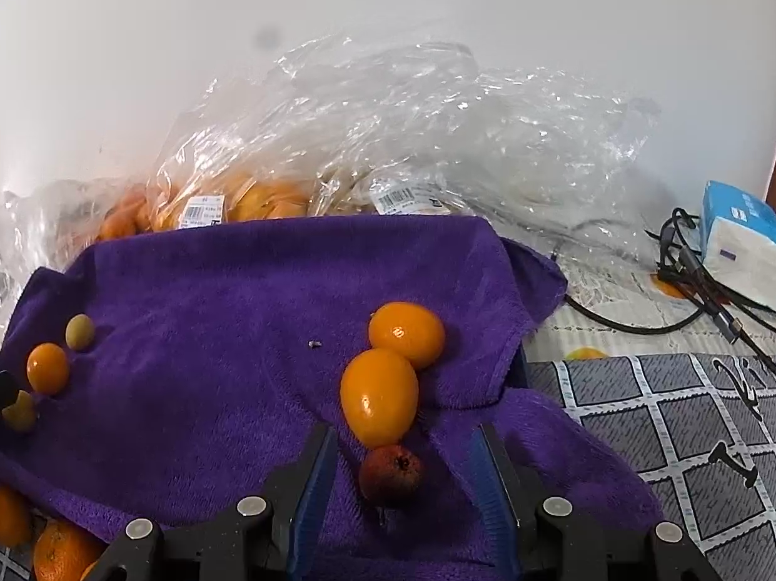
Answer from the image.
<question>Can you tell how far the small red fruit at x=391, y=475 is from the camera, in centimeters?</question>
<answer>12.6cm</answer>
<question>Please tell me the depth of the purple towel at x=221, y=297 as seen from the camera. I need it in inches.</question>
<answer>9.2in</answer>
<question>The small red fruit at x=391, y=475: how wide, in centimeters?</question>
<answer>2.3cm</answer>
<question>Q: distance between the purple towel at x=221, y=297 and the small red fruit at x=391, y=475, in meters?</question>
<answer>0.174m</answer>
